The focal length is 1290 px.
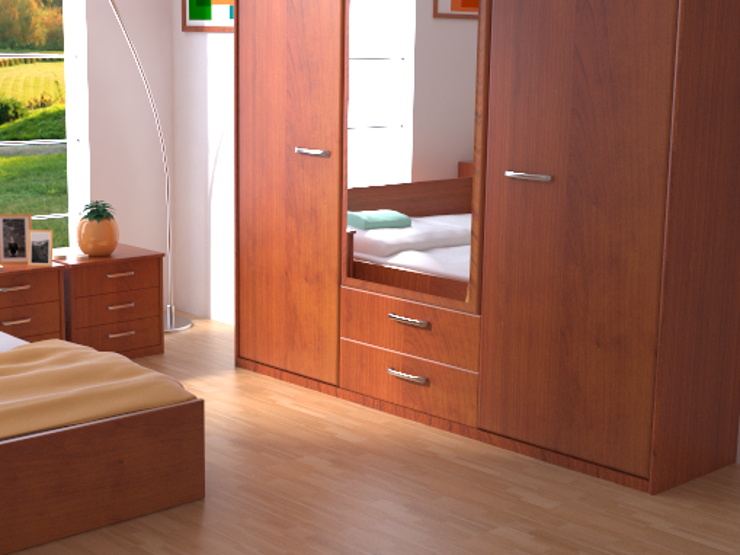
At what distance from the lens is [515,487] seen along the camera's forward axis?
152 inches

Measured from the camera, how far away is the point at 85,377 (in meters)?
3.75

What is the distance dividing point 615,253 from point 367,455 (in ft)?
3.38

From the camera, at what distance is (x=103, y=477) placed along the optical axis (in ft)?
11.4

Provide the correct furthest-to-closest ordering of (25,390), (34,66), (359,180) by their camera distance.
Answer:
1. (34,66)
2. (359,180)
3. (25,390)

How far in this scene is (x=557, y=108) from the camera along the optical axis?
391 centimetres

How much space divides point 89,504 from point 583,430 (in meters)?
1.51

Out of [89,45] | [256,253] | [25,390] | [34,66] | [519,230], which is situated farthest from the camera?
[34,66]

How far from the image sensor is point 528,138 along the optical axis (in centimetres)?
400

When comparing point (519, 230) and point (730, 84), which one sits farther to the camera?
point (519, 230)

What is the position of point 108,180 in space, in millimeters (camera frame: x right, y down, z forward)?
(-1199, -443, 5934)

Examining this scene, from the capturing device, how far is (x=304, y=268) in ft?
15.9

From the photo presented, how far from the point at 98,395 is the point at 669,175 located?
172 cm

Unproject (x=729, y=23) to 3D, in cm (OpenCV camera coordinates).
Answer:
(104, -73, 372)

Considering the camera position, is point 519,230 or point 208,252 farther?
point 208,252

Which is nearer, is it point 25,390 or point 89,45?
point 25,390

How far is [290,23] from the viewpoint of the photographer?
4753 mm

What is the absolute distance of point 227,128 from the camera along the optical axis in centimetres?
584

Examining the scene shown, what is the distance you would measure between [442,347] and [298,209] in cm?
85

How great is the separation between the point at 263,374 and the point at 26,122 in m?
3.15

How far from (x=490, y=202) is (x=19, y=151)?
4184mm

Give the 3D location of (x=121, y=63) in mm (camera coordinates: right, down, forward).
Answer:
(-1130, -975, 5892)

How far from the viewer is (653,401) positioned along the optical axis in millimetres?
3779
